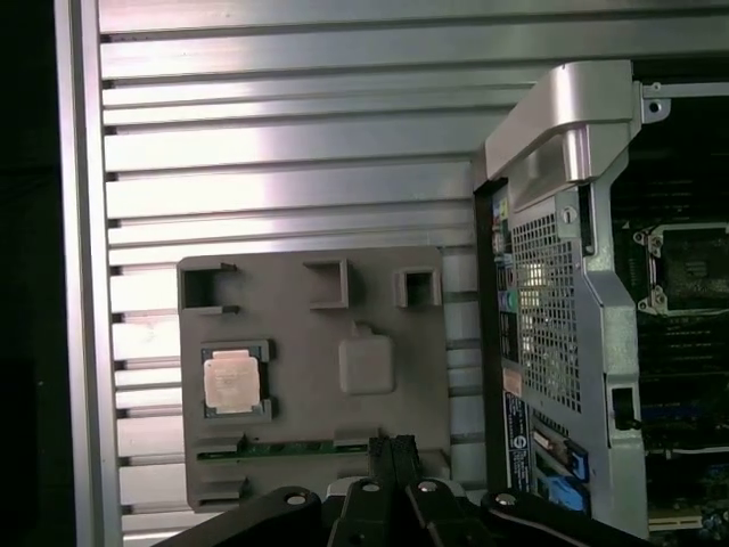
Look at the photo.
Q: Looking at this photo, is pixel (x=27, y=132) farther from the camera than pixel (x=108, y=127)?
A: yes
Q: What's the z-distance of pixel (x=160, y=190) from the camera?
A: 380 mm from the camera.
Q: the depth at pixel (x=160, y=267)?
A: Looks like 381 mm.
Q: How far back from the lens is pixel (x=442, y=509)?
A: Estimated at 101 mm.
Q: Can you tell if pixel (x=583, y=74) is closer to the camera than pixel (x=37, y=95)?
A: yes
Q: Kindly provide the distance between pixel (x=27, y=132) and pixel (x=160, y=267).
A: Estimated: 1159 mm.
